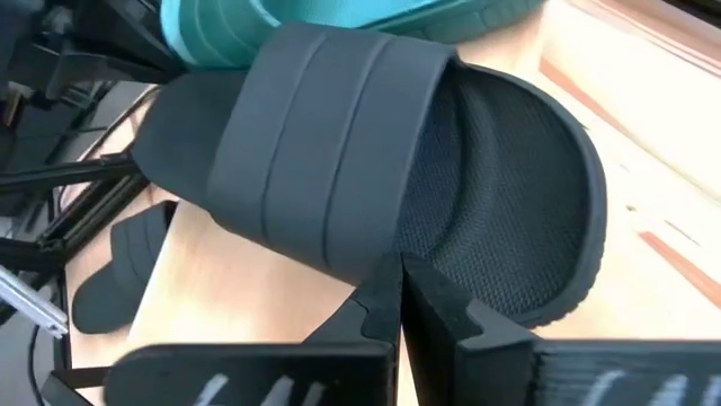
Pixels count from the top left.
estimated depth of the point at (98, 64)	0.216 m
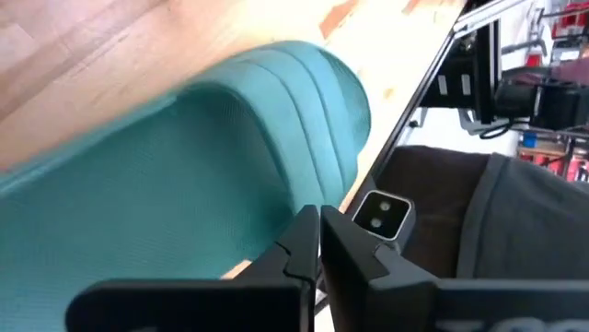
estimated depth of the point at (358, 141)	0.218 m
